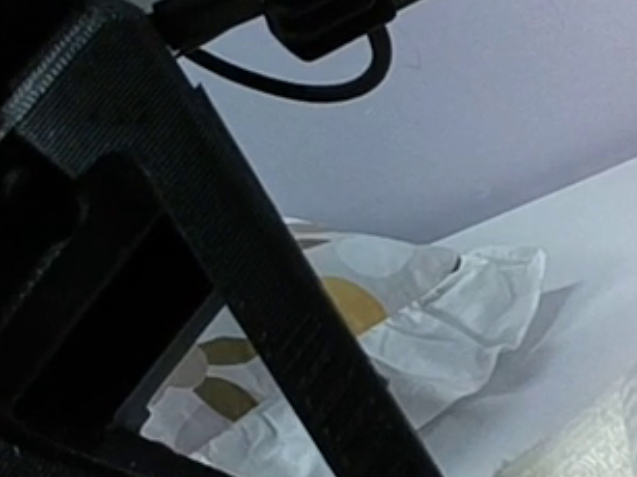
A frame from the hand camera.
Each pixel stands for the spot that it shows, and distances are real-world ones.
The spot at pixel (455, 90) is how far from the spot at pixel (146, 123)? Estimated: 426 mm.
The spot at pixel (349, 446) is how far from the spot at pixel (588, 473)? Estimated: 25 mm.
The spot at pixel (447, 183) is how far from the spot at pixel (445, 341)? Estimated: 200 mm.
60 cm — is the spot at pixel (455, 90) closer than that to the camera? Yes
